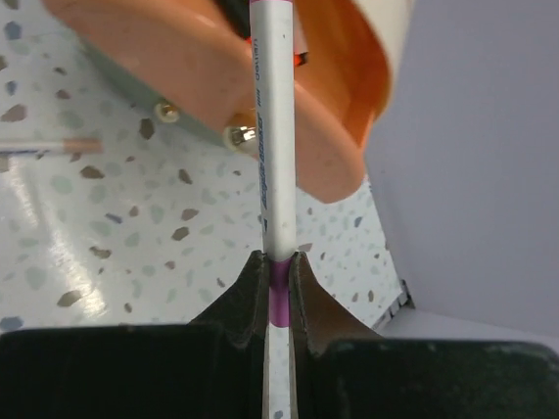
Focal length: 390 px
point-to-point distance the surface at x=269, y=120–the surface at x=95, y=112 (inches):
11.7
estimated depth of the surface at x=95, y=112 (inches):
14.1
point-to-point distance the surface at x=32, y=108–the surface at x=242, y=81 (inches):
9.4
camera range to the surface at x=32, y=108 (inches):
12.8
